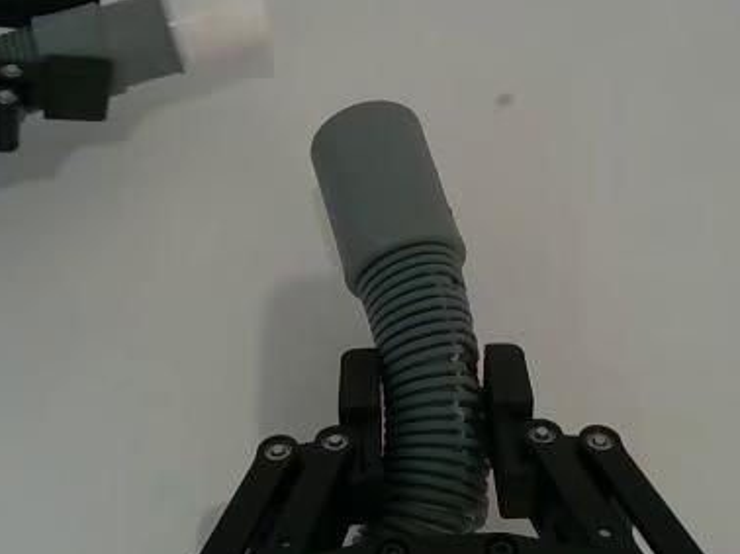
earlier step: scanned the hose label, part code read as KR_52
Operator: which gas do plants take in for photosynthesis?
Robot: carbon dioxide
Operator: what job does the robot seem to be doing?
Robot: handling hoses, maybe joining them
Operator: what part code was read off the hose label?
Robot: KR_52
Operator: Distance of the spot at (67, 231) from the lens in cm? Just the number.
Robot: 22.0
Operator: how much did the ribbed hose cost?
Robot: can't tell from the photo
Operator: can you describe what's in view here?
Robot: a black gripper is holding a grey ribbed hose with a smooth grey end piece, over a plain pale surface. in the top left corner, another black gripper has a similar grey part with a whitish piece at its end.
